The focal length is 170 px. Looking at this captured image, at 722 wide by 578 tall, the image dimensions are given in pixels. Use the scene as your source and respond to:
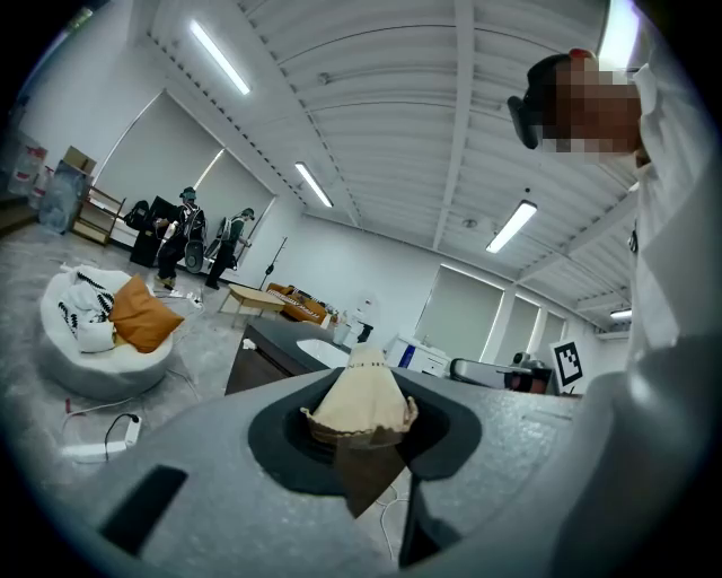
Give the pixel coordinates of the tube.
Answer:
(364, 395)

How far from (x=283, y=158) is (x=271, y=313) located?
323.3cm

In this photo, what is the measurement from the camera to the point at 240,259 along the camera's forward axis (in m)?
3.798

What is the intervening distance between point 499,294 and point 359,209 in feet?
11.983

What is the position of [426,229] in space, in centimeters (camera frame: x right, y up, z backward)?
(132.3, 109.8, -321.6)

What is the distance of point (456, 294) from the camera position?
3363 millimetres

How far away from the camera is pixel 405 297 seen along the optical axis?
358.8 cm

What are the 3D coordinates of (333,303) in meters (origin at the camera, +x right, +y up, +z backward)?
(-0.663, -0.451, -3.994)

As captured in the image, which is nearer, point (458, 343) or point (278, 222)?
point (458, 343)

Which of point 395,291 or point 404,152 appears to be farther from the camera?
point 395,291

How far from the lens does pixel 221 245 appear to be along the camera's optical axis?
2.808 m

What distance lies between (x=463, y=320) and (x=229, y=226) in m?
5.176

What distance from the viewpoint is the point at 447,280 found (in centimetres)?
346.9

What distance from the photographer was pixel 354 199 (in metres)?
3.350

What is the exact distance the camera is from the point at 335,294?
4.028 metres

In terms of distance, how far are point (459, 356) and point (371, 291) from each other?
2349mm

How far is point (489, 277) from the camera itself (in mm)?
3233

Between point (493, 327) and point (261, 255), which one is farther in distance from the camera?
point (261, 255)
